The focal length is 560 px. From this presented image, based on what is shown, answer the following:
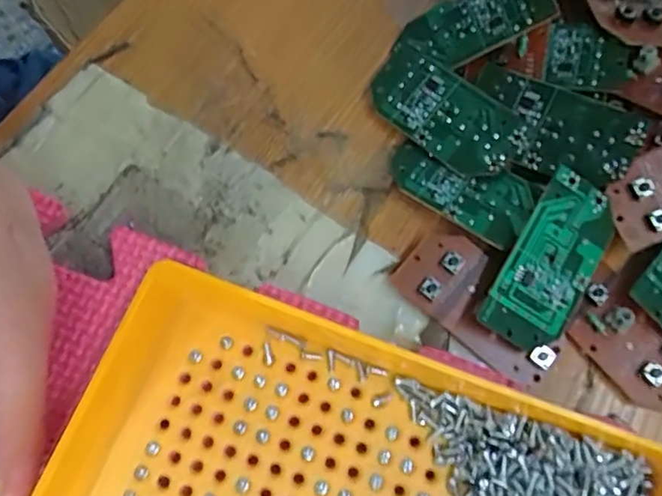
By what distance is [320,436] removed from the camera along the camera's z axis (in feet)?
0.533

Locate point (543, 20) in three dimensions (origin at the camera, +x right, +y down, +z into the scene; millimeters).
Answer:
(78, -83, 201)

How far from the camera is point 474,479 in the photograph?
0.154 metres

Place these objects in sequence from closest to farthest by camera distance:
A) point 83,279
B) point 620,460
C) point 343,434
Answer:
point 620,460 → point 343,434 → point 83,279

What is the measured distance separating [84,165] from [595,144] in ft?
0.607

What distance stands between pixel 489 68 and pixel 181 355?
0.148 m

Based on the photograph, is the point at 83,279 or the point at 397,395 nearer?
the point at 397,395

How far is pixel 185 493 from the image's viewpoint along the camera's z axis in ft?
0.518

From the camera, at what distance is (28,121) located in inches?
8.68

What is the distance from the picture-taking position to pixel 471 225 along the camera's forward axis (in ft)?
0.630

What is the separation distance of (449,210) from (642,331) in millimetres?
76

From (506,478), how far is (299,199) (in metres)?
0.115

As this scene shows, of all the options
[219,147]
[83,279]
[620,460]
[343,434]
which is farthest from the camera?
[219,147]

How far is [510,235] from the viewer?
7.38 inches

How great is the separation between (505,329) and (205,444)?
9.9 cm

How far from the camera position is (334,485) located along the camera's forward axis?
15.8 cm

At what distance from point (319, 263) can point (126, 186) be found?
0.078 metres

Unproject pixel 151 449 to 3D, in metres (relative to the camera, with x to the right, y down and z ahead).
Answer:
(-0.051, 0.058, 0.162)

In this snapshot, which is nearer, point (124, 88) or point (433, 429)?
point (433, 429)

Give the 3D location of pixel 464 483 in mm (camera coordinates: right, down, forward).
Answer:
(37, 66, 155)

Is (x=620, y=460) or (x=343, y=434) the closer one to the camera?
(x=620, y=460)

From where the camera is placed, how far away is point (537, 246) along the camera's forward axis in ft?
0.593

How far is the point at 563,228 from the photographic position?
18.3cm
